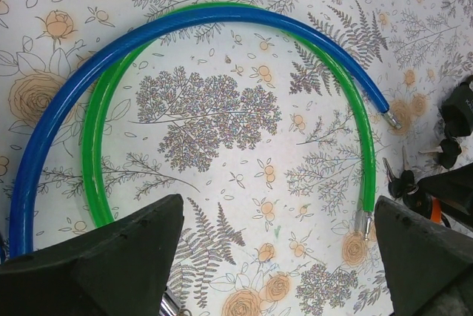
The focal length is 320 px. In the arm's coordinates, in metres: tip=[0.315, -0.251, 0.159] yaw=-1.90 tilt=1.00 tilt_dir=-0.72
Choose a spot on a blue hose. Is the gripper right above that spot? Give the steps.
Blue hose: at (76, 84)
Spot straight below the gripper: (192, 185)
Offset right in the image ≈ -0.085 m
Offset up in the image ≈ 0.072 m
Image right, in the arm's axes = (cos(yaw), sin(yaw)) = (cos(-1.90), sin(-1.90)) = (-0.323, -0.946)
Image up, in the arm's axes = (-sin(yaw), cos(yaw)) = (0.946, -0.323)
Move = offset right * image right + offset up * image up = -0.085 * (-0.323, -0.946) + 0.072 * (0.946, -0.323) = (0.096, 0.057) m
Goal = tip + move = (0.315, -0.251) + (0.096, 0.057) = (0.411, -0.194) m
Length of the move = sqrt(0.096^2 + 0.057^2) = 0.112 m
Lined up (within 0.02 m)? 0.112 >= 0.02, so no
